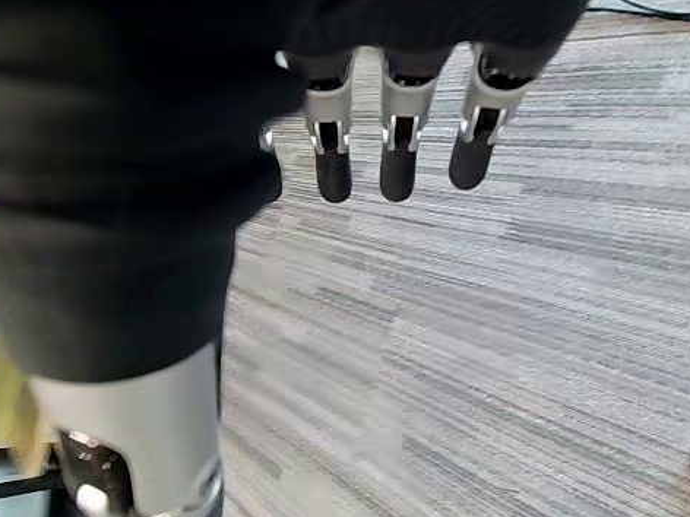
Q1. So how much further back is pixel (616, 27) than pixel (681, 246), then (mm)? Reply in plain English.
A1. Behind pixel (681, 246), at a greater camera distance, sits pixel (616, 27), by 90 millimeters.

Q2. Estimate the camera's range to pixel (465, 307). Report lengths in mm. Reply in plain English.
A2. The distance from the camera to pixel (465, 307) comes out to 709 millimeters.

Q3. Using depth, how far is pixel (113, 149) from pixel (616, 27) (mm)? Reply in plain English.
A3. Going straight from pixel (113, 149) to pixel (616, 27) covers 779 millimeters.

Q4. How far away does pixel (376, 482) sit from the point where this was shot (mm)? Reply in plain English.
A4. Pixel (376, 482) appears at a camera distance of 739 millimeters.

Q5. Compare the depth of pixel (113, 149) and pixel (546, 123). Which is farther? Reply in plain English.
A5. Between pixel (546, 123) and pixel (113, 149), the one that lies farther from the camera is pixel (546, 123).

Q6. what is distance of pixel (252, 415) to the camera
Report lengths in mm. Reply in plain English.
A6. The z-distance from the camera to pixel (252, 415) is 932 millimeters.

